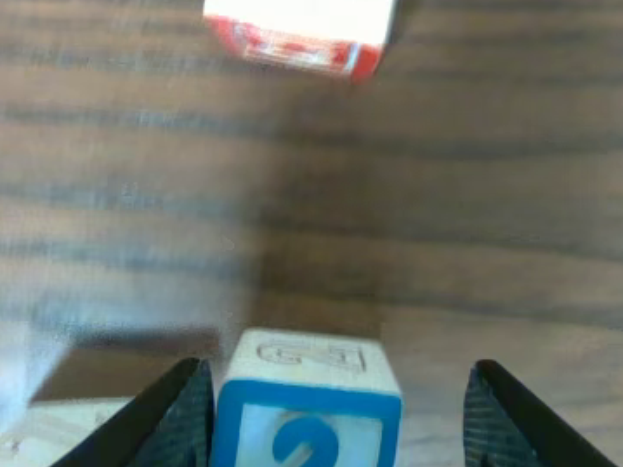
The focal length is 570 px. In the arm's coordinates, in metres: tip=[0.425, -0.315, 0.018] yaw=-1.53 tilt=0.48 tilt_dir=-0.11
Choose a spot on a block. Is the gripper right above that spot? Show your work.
Block: pixel (308, 400)
Going straight down, the gripper lands at: (328, 390)
Gap right in the picture: about -0.004 m
Gap up in the picture: about 0.004 m
Picture right, in the arm's axes = (cos(yaw), sin(yaw)) = (cos(-1.53), sin(-1.53)) = (0.041, -0.999)
Picture up, in the arm's axes = (-sin(yaw), cos(yaw)) = (0.999, 0.041)
Move = gap right * picture right + gap up * picture up = -0.004 * (0.041, -0.999) + 0.004 * (0.999, 0.041) = (0.004, 0.004) m
New position = tip + move = (0.425, -0.315) + (0.004, 0.004) = (0.429, -0.311) m
Distance to move = sqrt(0.004^2 + 0.004^2) = 0.006 m
Lined up (within 0.02 m)? 0.006 < 0.02, so yes
